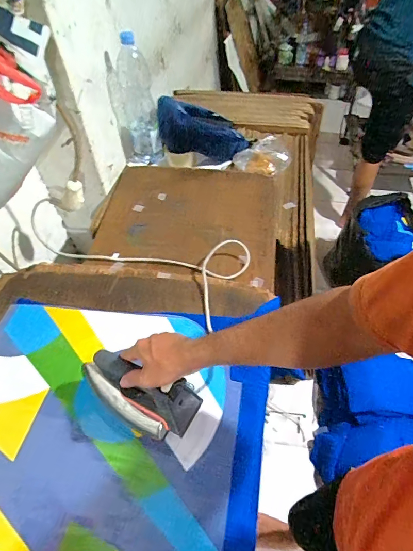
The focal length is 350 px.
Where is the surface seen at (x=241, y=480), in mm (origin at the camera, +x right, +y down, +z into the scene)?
(58, 327, 546)

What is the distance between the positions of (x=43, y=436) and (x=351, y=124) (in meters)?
2.71

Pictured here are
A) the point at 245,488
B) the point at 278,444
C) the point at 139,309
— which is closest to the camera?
the point at 245,488

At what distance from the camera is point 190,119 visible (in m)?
1.06

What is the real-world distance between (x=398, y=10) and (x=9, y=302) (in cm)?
162.0

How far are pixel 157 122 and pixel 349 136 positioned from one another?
2.02 m

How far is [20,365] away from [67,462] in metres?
0.22

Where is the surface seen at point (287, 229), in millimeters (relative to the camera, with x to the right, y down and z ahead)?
(218, -121, 904)

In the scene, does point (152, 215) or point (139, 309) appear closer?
point (139, 309)

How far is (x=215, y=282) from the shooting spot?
792 mm

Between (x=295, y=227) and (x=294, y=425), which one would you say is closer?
(x=295, y=227)

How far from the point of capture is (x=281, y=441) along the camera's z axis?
1.30 m

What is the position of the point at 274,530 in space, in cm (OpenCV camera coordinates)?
(22.7, 83.6, 110.4)

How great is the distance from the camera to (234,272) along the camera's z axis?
815 mm

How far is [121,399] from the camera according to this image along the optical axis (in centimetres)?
59.9

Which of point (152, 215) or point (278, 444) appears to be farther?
point (278, 444)

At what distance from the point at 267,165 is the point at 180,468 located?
88.7cm

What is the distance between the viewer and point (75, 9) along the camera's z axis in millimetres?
801

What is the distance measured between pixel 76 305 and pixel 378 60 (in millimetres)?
1696

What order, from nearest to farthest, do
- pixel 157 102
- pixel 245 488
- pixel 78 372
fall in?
pixel 245 488 → pixel 78 372 → pixel 157 102

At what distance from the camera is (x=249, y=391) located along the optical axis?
614mm

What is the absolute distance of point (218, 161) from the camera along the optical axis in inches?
44.27

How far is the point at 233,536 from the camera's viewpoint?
49.5 centimetres
